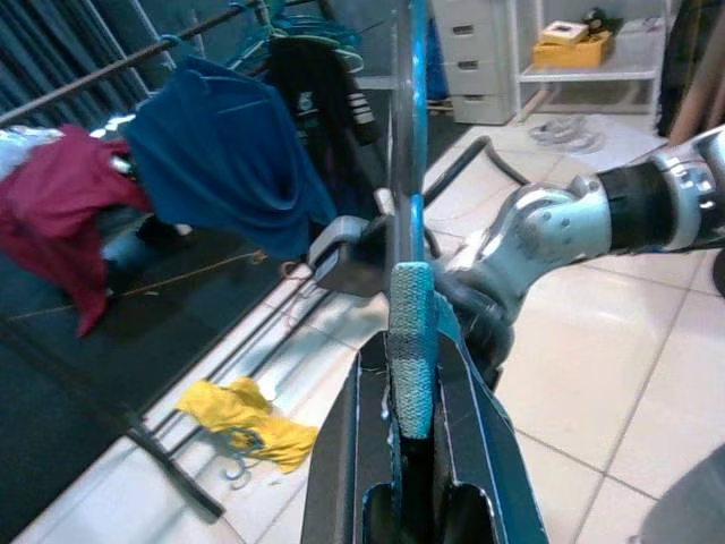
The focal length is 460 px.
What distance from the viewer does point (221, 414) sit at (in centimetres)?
100.3

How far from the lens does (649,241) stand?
30.0 cm

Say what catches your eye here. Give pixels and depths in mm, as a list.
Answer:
- clothes rail (114, 68): 730 mm
- blue shirt (228, 158): 951 mm

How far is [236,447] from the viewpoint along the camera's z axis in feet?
3.280

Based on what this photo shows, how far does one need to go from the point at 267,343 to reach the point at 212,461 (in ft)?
1.072

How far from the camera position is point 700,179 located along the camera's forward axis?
0.282m

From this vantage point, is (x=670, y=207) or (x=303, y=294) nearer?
(x=670, y=207)

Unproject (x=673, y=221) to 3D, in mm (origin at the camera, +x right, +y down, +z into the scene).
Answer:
(194, -31, 290)

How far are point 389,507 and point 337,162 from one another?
1.048 m

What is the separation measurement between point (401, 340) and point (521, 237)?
243 millimetres

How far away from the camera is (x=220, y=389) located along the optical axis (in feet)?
3.465

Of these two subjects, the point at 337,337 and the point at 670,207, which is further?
the point at 337,337

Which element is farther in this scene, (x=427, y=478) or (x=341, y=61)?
(x=341, y=61)

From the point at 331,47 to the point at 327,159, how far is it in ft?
0.786

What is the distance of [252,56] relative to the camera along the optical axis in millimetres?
914

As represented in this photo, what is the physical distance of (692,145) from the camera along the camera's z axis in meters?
0.295

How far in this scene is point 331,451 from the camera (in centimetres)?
7.2

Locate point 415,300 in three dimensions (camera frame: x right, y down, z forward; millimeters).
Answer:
(8, 5, 79)
